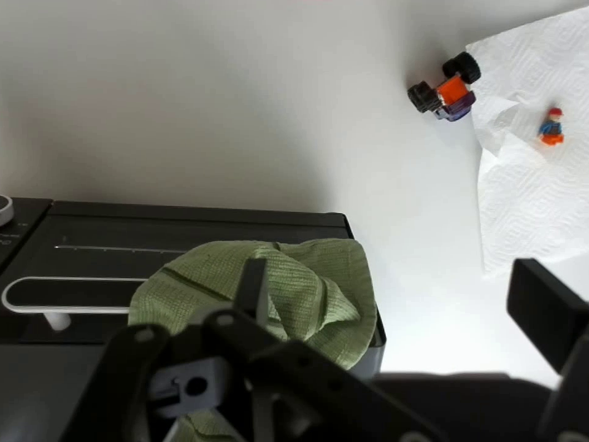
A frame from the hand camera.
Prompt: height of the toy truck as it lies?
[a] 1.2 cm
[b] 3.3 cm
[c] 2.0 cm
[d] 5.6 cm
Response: d

